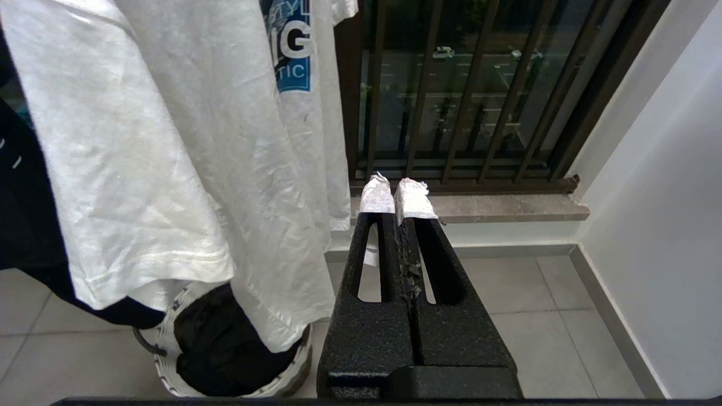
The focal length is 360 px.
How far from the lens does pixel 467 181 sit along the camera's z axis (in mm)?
1203

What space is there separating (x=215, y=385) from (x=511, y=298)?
949mm

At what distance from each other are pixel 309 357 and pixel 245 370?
0.148 meters

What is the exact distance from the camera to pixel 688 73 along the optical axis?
0.839 metres

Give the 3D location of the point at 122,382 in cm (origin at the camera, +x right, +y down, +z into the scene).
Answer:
(-68.9, 51.5, 103.8)

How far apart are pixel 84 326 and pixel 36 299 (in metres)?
0.225

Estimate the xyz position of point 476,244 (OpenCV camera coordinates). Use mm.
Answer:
(413, 147, 1305)

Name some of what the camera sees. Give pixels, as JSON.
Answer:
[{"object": "T-shirt", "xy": [168, 141]}]

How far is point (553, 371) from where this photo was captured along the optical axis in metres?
1.081

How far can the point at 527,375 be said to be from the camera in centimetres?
106.9

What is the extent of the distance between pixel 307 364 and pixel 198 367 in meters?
0.248

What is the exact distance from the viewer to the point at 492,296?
48.77 inches

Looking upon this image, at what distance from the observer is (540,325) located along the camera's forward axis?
117.6 centimetres

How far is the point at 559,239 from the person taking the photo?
1304 mm

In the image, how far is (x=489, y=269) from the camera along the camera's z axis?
1312mm
